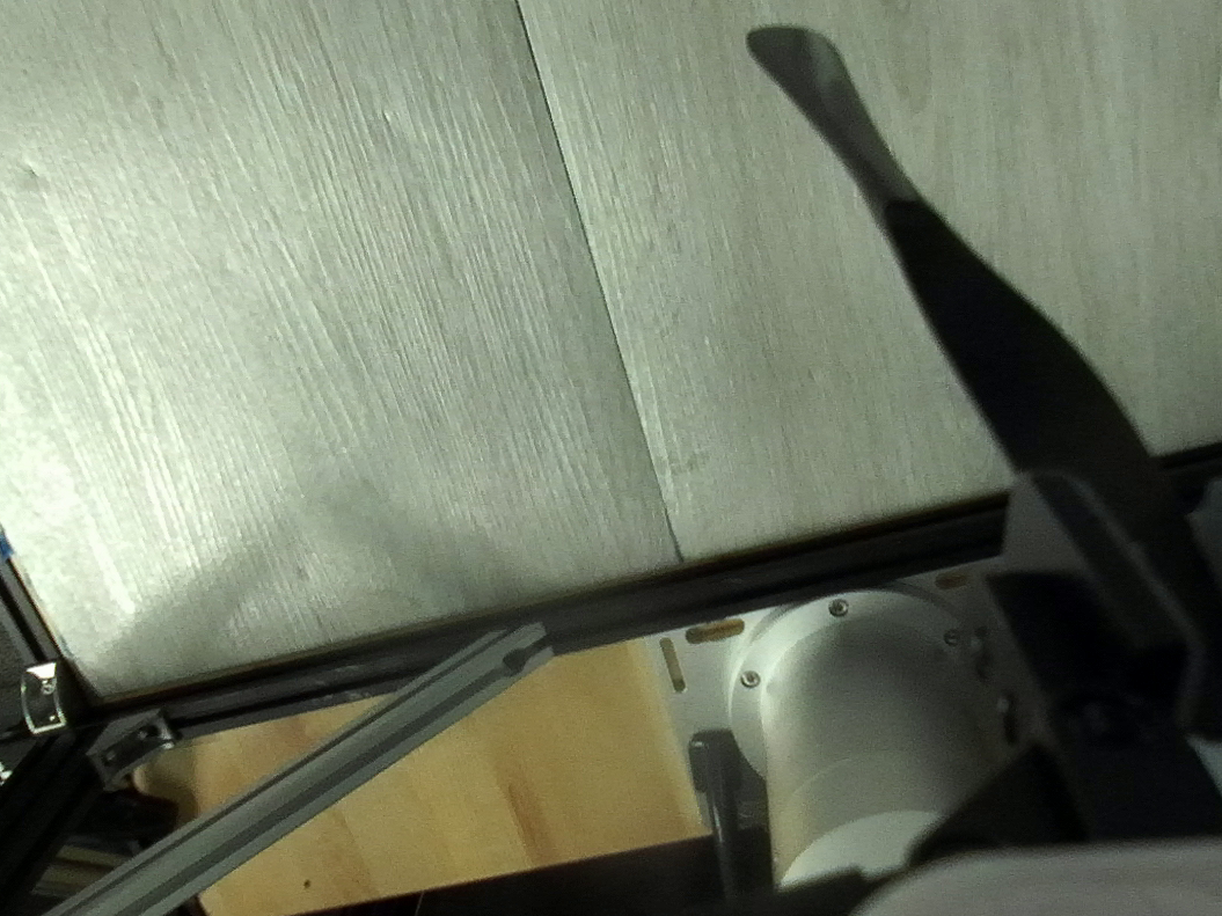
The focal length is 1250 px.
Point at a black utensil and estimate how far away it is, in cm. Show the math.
Position in the image: (990, 344)
Opposite edges: (972, 398), (1065, 337)
Size in pixels = sqrt((1065 - 972)^2 + (398 - 337)^2) = 111 px
Physical size ≈ 1.6 cm
Distance = focal length * physical size / size in pixels = 1250 * 1.6 / 111 = 18.0 cm
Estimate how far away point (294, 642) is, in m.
0.61
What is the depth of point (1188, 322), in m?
0.52
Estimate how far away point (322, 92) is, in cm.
49.3
